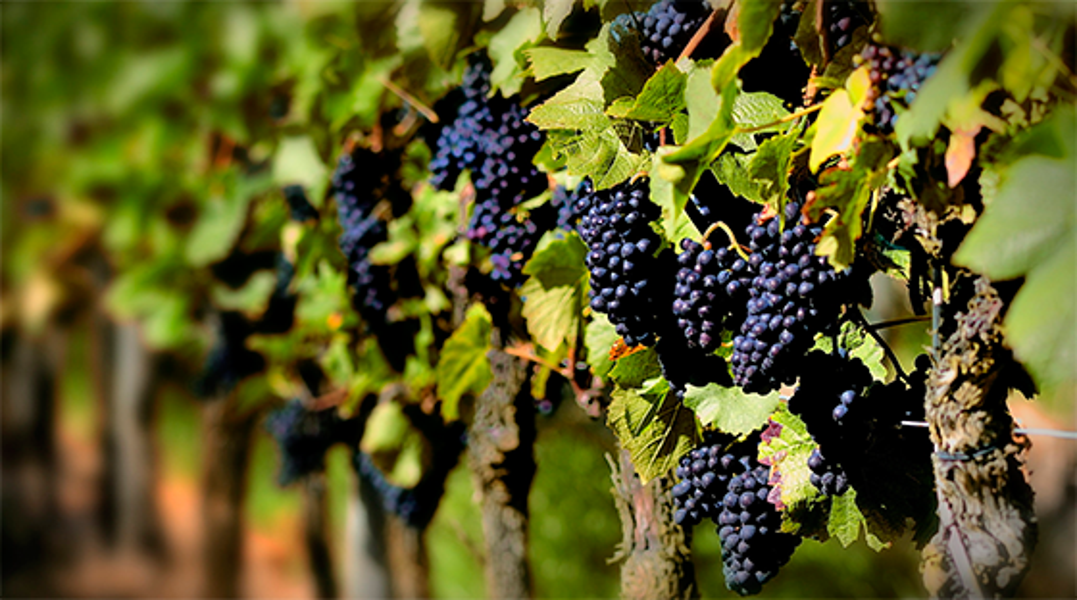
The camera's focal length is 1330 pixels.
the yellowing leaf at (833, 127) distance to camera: 88cm
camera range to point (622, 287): 97cm
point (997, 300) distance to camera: 86cm
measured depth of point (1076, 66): 81cm
